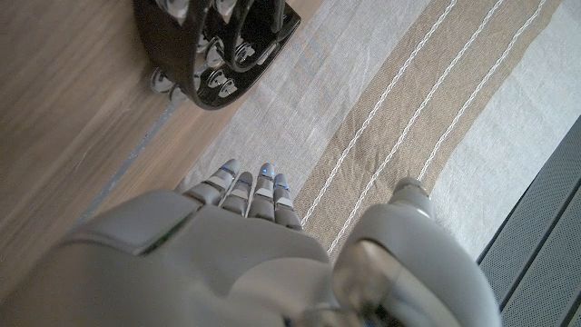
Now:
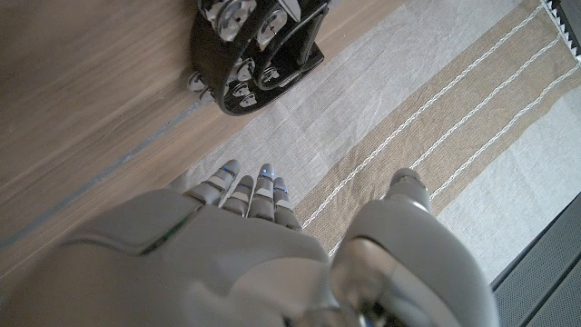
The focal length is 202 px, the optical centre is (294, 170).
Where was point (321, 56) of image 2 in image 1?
[298, 18]
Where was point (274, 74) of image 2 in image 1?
[249, 51]
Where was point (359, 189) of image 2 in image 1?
[362, 155]
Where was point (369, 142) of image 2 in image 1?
[365, 102]
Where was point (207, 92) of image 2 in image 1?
[176, 89]
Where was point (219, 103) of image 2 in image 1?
[193, 99]
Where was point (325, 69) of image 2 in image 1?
[303, 34]
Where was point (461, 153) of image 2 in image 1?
[462, 91]
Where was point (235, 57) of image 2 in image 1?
[195, 37]
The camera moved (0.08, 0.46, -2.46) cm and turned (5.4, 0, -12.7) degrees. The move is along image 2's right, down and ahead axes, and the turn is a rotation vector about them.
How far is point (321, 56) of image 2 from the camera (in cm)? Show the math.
In image 1: (298, 18)
Lens distortion: small, but non-square pixels can throw off triangulation
Depth by eye ≈ 33.9 cm
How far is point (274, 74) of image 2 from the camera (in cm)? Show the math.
In image 1: (249, 51)
Lens distortion: small, but non-square pixels can throw off triangulation
Depth by eye ≈ 28.9 cm
